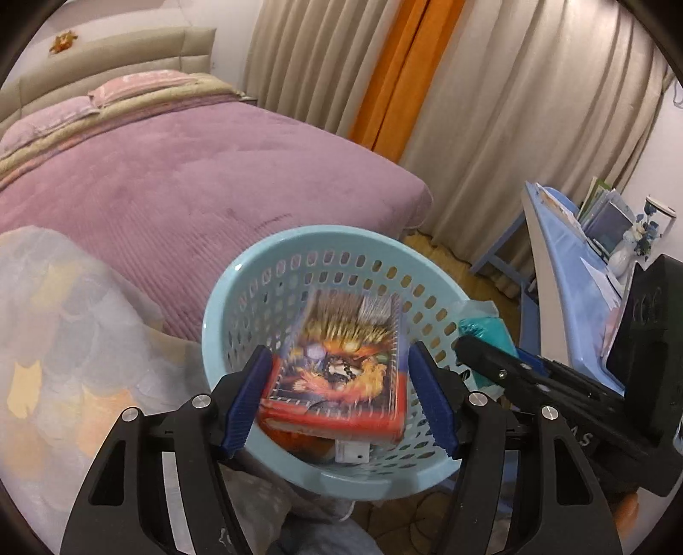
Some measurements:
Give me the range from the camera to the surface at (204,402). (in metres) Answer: It's roughly 0.067 m from the lens.
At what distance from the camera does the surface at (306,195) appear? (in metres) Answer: I'd estimate 0.659 m.
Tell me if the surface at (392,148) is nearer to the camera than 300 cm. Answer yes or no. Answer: yes
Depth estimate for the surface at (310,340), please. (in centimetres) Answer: The surface at (310,340) sits about 11.3 cm away.
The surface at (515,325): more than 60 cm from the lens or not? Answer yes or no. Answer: yes
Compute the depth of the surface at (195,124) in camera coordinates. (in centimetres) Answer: Close to 90.0 cm.
